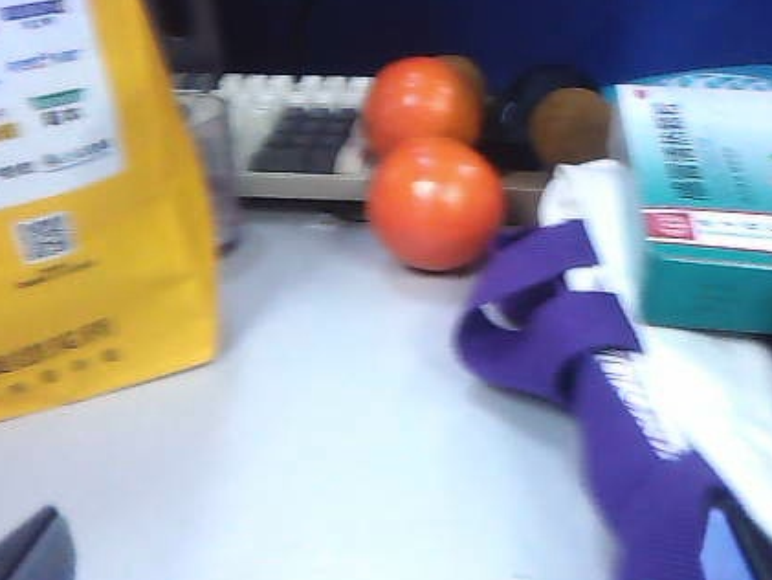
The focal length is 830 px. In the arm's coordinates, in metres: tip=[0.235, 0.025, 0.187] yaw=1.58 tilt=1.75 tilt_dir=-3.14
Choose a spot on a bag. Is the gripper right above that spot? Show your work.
Bag: at (21, 103)
Where the gripper would land: below the picture
Error right in the picture ≈ -0.165 m
Error up in the picture ≈ 0.229 m
Picture right, in the arm's axes = (cos(yaw), sin(yaw)) = (cos(1.58), sin(1.58)) = (-0.009, 1.000)
Picture up, in the arm's axes = (-sin(yaw), cos(yaw)) = (-1.000, -0.009)
Move = error right × picture right + error up × picture up = -0.165 × (-0.009, 1.000) + 0.229 × (-1.000, -0.009) = (-0.228, -0.167) m
Goal = tip + move = (0.235, 0.025) + (-0.228, -0.167) = (0.007, -0.142) m
Length of the move = √((-0.228)² + (-0.167)²) = 0.283 m
Lined up (within 0.02 m)? 0.283 ≥ 0.02, so no
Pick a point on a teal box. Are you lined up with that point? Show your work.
Teal box: at (760, 208)
Where the gripper would land: below the picture
Error right in the picture ≈ 0.121 m
Error up in the picture ≈ 0.244 m
Picture right, in the arm's axes = (cos(yaw), sin(yaw)) = (cos(1.58), sin(1.58)) = (-0.009, 1.000)
Picture up, in the arm's axes = (-sin(yaw), cos(yaw)) = (-1.000, -0.009)
Move = error right × picture right + error up × picture up = 0.121 × (-0.009, 1.000) + 0.244 × (-1.000, -0.009) = (-0.245, 0.119) m
Goal = tip + move = (0.235, 0.025) + (-0.245, 0.119) = (-0.010, 0.144) m
Length of the move = √((-0.245)² + 0.119²) = 0.272 m
Lined up (within 0.02 m)? 0.272 ≥ 0.02, so no
